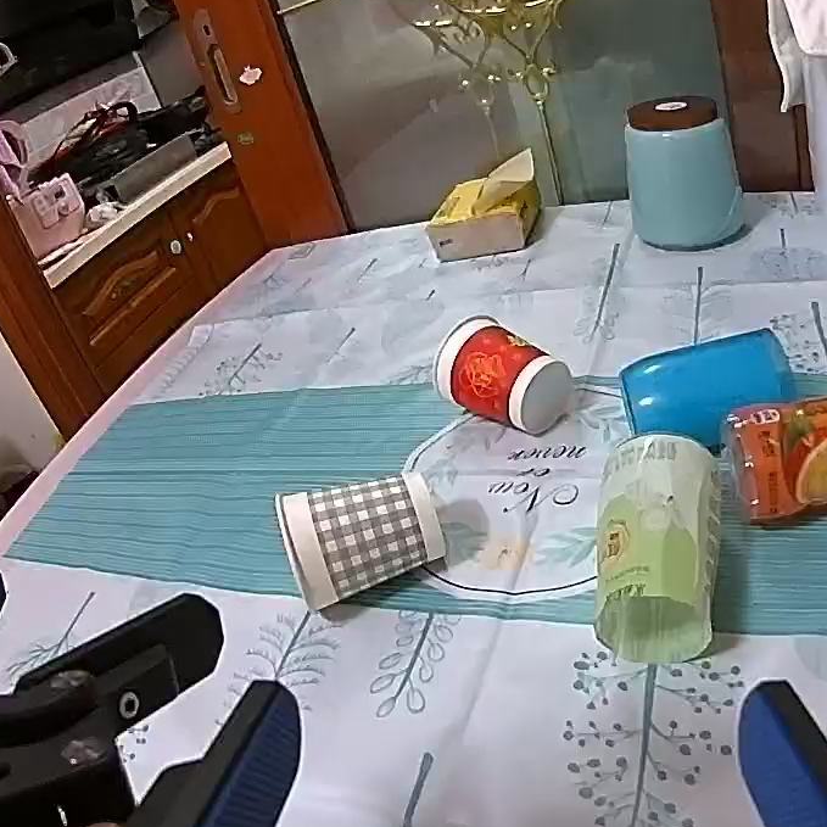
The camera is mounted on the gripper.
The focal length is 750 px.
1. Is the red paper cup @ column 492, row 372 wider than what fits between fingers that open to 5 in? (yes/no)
No
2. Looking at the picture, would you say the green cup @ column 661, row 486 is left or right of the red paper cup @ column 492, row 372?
Right
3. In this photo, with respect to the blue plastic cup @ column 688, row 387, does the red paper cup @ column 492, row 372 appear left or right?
Left
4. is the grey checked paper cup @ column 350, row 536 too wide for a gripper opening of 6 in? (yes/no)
No
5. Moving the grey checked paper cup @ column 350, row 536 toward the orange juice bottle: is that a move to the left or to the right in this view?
Right
